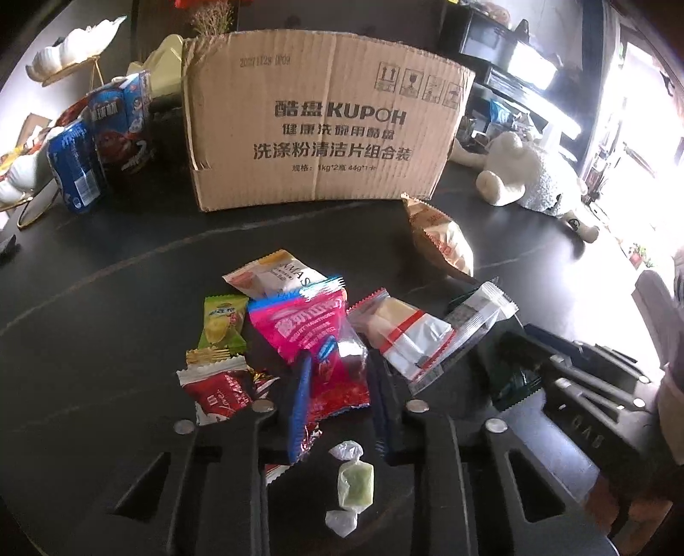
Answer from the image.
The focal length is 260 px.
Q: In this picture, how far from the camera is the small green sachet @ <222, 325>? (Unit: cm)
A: ~13.7cm
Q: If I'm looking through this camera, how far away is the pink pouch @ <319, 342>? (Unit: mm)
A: ~121mm
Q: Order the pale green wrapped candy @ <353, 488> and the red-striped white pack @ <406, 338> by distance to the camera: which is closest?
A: the pale green wrapped candy
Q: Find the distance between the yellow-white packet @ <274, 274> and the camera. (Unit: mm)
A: ~150mm
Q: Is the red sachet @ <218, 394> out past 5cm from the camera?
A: yes
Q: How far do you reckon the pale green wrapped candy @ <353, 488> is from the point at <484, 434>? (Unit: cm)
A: ~7.1cm
